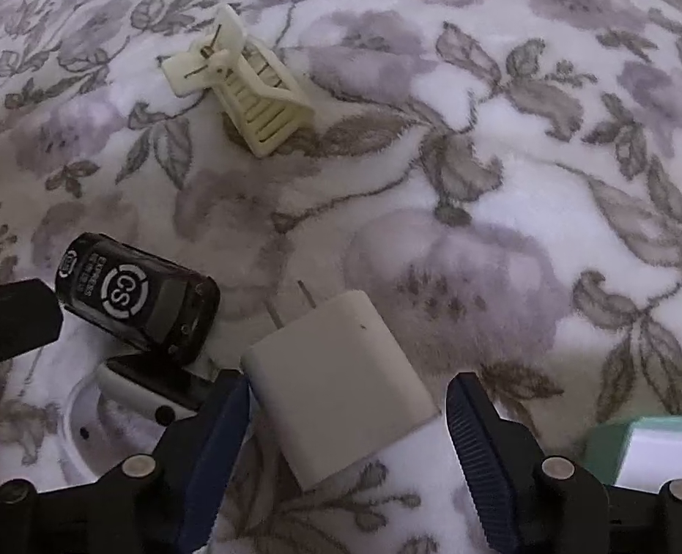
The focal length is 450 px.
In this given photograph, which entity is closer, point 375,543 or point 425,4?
point 375,543

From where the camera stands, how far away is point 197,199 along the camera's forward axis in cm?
17.4

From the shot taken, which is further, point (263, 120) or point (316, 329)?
point (263, 120)

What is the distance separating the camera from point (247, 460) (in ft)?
0.441

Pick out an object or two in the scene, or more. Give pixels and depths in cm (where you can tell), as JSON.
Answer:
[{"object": "watch band", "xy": [82, 431]}, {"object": "charger plug", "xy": [336, 376], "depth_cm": 11.1}, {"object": "toy car", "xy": [138, 292], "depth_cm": 13.2}]

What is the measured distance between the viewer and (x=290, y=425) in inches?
4.27

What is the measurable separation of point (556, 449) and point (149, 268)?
140mm

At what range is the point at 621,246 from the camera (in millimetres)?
139

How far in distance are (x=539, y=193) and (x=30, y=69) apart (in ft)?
1.114

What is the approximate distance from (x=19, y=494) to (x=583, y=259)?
16.8cm

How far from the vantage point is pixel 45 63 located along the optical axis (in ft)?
0.806

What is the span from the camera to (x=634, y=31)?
0.179 metres

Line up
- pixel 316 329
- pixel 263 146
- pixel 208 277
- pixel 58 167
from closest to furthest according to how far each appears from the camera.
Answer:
pixel 316 329 → pixel 208 277 → pixel 263 146 → pixel 58 167

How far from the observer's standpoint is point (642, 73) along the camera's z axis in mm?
167

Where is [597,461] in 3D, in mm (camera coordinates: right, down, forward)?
(71, 52, 103)

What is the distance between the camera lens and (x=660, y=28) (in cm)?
17.9

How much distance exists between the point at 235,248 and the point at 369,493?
0.097 m

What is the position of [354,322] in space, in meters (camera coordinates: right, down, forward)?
(0.003, 0.012, 0.118)
